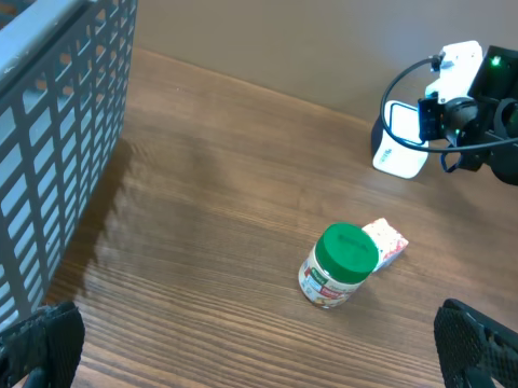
finger-to-jar gap = 28 cm
